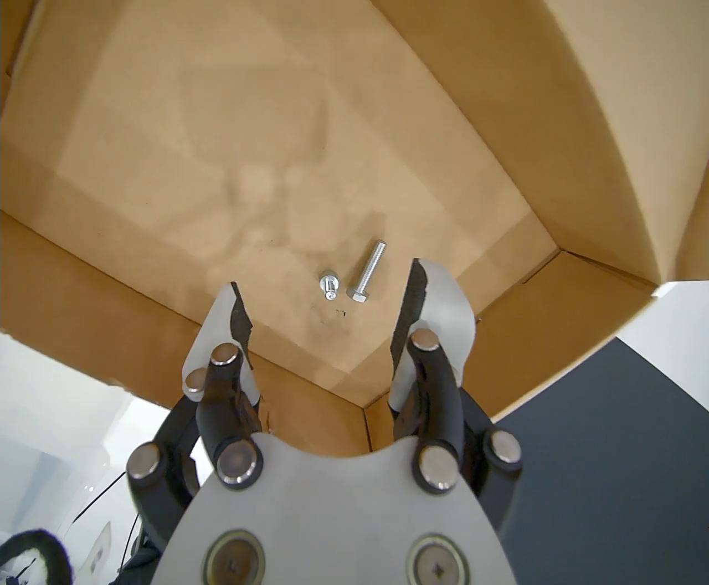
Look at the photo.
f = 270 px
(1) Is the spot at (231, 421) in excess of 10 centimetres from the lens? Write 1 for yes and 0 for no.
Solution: 0
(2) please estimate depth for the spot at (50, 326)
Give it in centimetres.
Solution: About 12.2 centimetres from the camera.
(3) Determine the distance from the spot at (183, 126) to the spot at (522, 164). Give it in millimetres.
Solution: approx 174 millimetres
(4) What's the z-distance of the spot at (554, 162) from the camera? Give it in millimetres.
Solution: About 114 millimetres.
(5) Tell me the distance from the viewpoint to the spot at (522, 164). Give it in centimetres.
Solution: Its depth is about 13.3 centimetres.
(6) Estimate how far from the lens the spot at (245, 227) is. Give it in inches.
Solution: Roughly 6.1 inches from the viewpoint.
